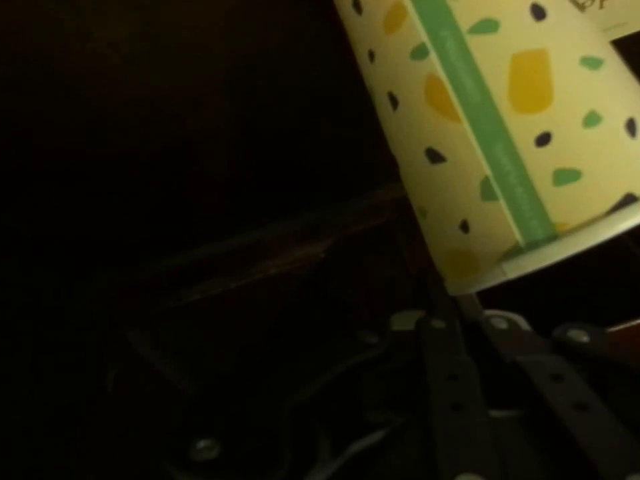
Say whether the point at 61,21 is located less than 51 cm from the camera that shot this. Yes
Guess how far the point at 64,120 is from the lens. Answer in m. Around 0.255 m
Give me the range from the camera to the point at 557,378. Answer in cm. Around 9.2 cm
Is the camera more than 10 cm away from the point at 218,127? Yes
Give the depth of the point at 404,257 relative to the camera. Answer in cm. Around 31.0 cm
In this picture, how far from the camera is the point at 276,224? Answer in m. Around 0.328 m
